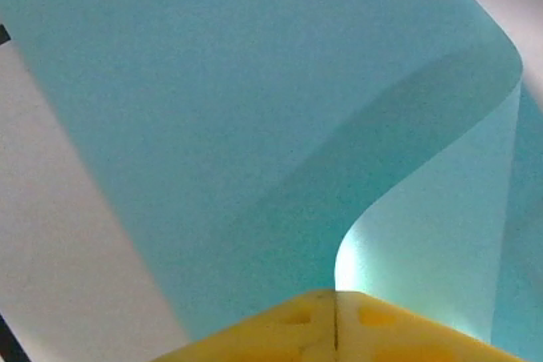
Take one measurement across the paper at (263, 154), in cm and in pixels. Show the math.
Real size ≈ 10.0 cm
Edge pixels: (129, 234), (492, 20)
Apparent size = √((492 - 129)² + (234 - 20)²) = 421 px
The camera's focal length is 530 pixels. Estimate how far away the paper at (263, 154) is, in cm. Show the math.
Depth = focal length × real size / apparent size = 530 × 10.0 / 421 = 12.6 cm
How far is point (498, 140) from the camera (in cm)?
12.9
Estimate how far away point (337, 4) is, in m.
0.127
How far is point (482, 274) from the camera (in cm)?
12.4
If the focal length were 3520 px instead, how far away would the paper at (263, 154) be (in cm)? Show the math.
Depth = focal length × real size / apparent size = 3520 × 10.0 / 421 = 83.6 cm
